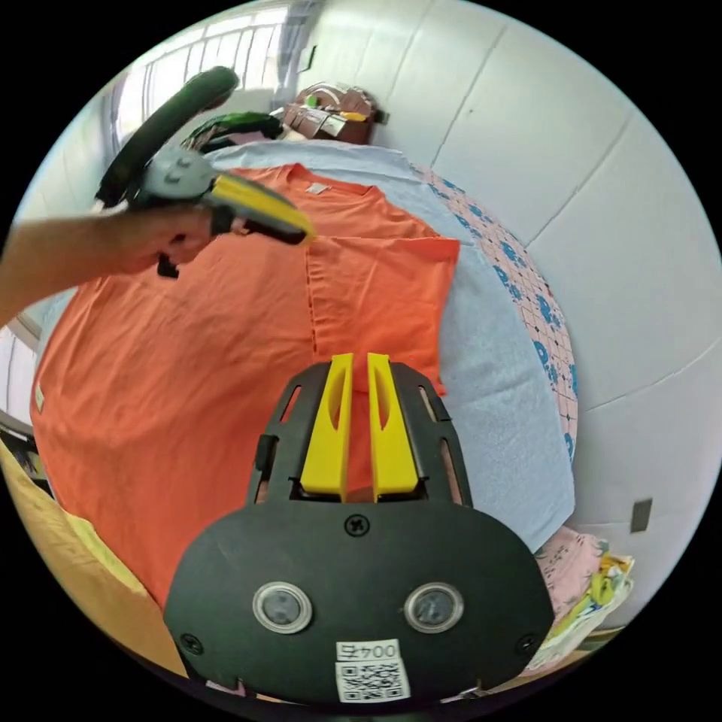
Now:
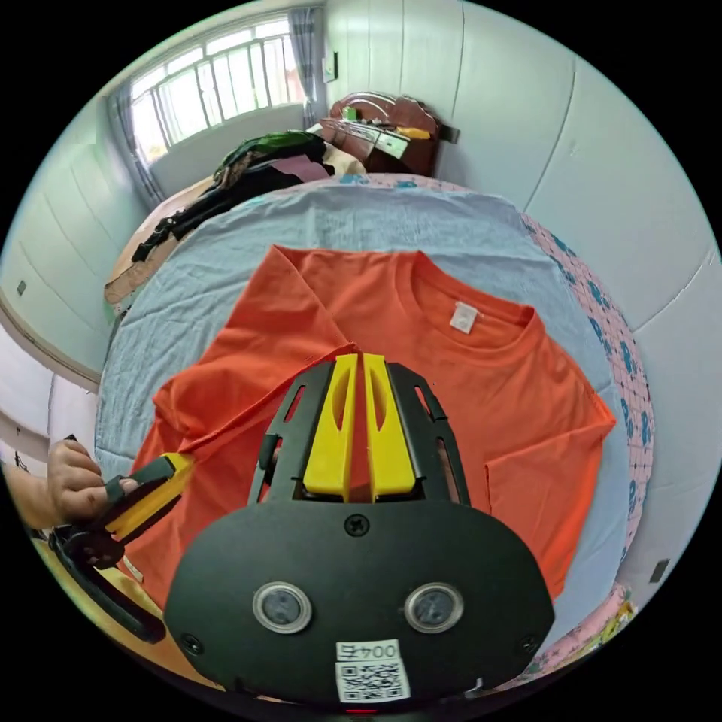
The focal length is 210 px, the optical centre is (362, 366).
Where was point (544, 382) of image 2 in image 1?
[376, 216]
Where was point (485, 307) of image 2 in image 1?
[336, 186]
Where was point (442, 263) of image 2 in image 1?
[316, 172]
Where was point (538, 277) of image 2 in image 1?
[401, 185]
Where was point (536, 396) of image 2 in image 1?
[364, 219]
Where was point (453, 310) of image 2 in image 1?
[310, 186]
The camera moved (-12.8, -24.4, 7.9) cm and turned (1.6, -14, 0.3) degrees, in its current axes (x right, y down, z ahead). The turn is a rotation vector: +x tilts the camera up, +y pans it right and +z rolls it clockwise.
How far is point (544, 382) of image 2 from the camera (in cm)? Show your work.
In image 1: (376, 216)
Lens distortion: too large to triangulate
Depth by eye: about 19.4 cm
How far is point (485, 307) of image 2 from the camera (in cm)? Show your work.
In image 1: (336, 186)
Lens distortion: too large to triangulate
Depth by eye: about 23.2 cm
